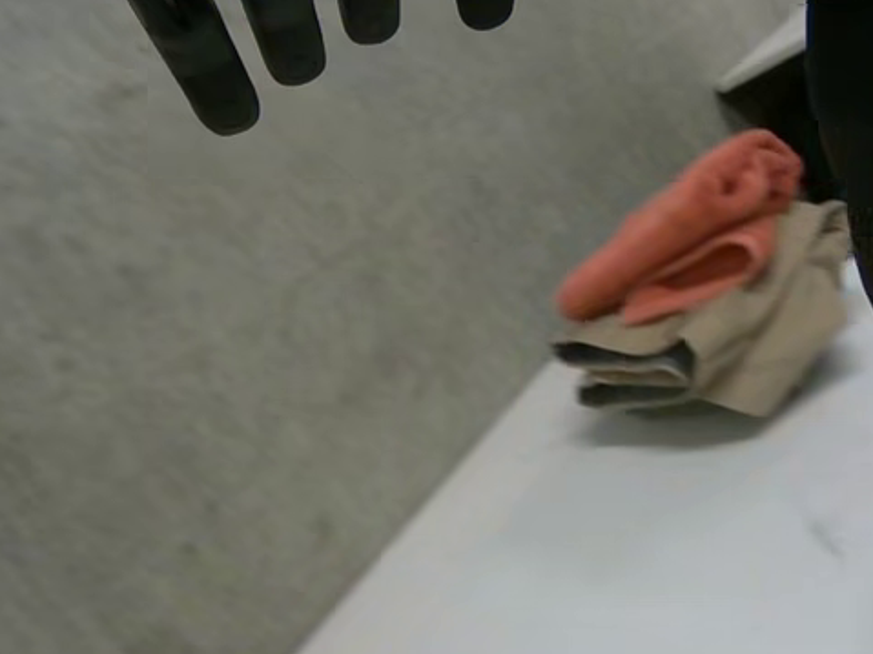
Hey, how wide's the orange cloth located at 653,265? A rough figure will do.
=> 100 mm.
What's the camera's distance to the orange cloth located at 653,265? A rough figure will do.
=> 620 mm.
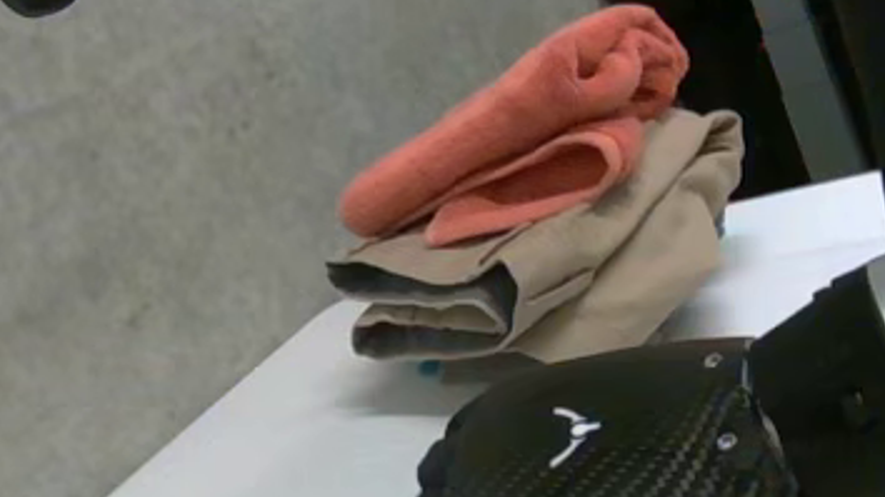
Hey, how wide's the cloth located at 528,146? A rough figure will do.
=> 88 mm.
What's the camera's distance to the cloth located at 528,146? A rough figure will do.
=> 594 mm.
